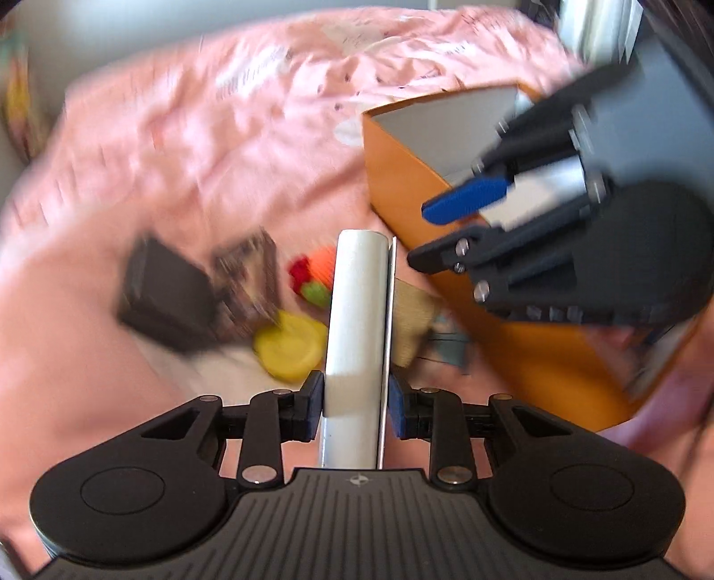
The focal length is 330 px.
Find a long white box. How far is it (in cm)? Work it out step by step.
Position in the image: (357, 312)
Endpoints: (327, 348), (389, 352)
Span in pixels = √((389 - 327)² + (352 - 348)²) = 62 px
True span ≈ 2.6 cm
Depth = focal length · true span / span in pixels = 330 · 2.6 / 62 = 13.8 cm
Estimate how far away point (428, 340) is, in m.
0.267
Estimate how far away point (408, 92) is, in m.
0.463
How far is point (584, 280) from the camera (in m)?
0.090
